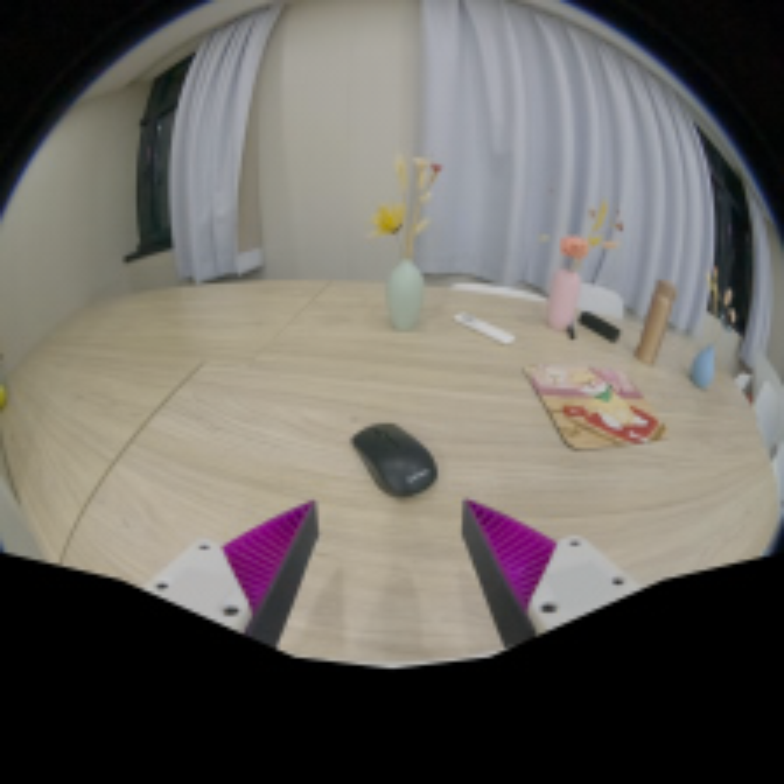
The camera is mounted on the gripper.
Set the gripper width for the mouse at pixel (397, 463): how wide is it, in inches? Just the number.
2.1
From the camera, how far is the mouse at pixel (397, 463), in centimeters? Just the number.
28.9
